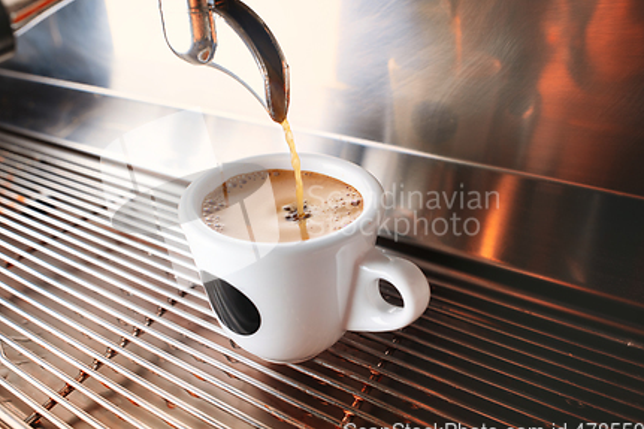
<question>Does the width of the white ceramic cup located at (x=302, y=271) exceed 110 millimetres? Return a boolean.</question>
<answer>false</answer>
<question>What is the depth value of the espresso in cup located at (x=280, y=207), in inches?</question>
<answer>It's roughly 10.1 inches from the lens.</answer>
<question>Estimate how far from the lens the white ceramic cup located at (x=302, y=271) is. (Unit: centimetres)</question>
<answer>About 21.8 centimetres from the camera.</answer>
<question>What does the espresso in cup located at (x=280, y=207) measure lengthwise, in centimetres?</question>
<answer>Somewhere around 5.9 centimetres.</answer>
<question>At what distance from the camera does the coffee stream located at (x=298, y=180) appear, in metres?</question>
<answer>0.250 metres or so.</answer>
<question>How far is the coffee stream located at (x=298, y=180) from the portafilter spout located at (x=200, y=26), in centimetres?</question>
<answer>approx 6.4 centimetres</answer>
